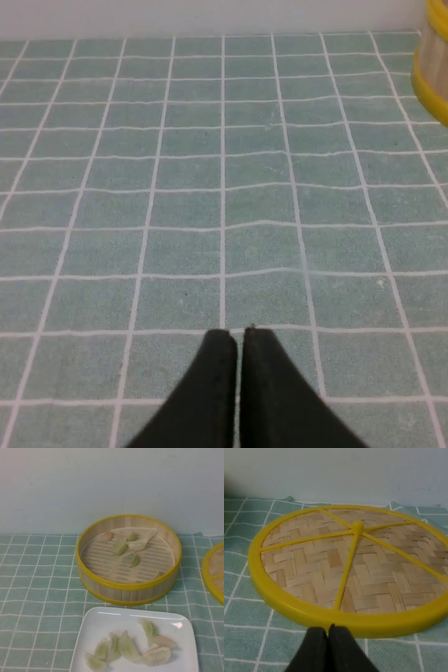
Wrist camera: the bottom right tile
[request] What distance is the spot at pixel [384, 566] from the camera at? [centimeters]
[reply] 38.1 centimeters.
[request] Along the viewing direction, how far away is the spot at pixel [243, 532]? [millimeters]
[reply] 482 millimeters.
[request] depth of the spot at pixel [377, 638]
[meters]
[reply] 0.329 meters.
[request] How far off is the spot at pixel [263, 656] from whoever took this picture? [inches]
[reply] 12.0 inches.
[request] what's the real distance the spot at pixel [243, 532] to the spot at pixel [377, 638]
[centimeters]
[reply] 25.4 centimeters.
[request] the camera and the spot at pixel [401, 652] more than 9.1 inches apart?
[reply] Yep.
